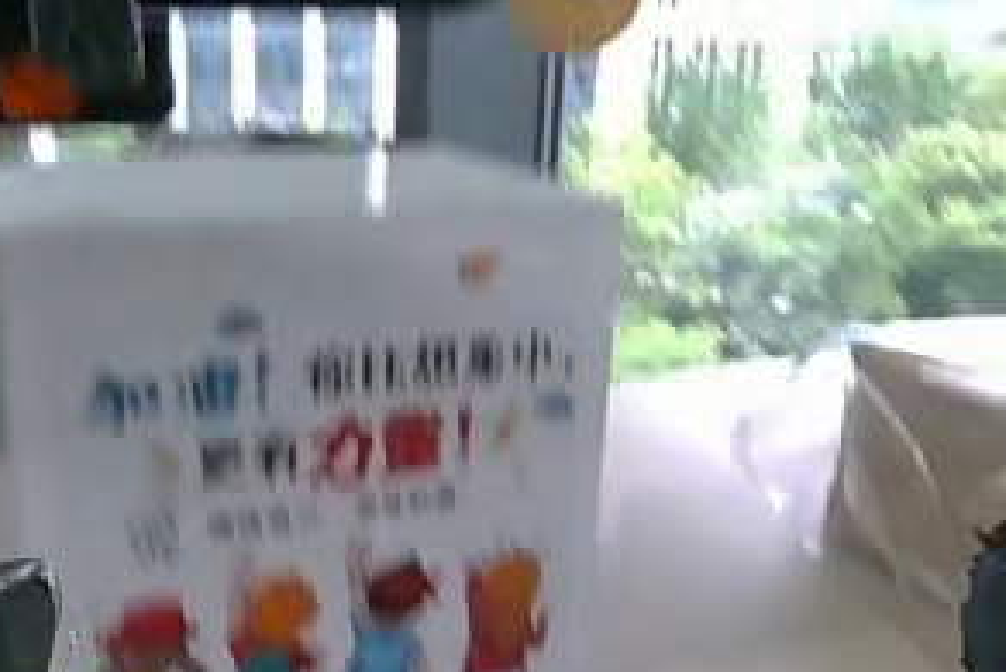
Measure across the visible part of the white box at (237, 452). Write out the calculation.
True size ≈ 15.3 cm
Opposite edges: (7, 477), (606, 413)
Size in pixels = sqrt((606 - 7)^2 + (477 - 413)^2) = 602 px
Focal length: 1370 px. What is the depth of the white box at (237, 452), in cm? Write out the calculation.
Distance from the camera = focal length * true size / size in pixels = 1370 * 15.3 / 602 = 34.8 cm
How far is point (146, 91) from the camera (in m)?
0.211
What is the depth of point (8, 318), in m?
0.285
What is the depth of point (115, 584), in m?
0.322
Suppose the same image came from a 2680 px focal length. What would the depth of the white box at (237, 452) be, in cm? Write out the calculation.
Distance from the camera = focal length * true size / size in pixels = 2680 * 15.3 / 602 = 68.1 cm
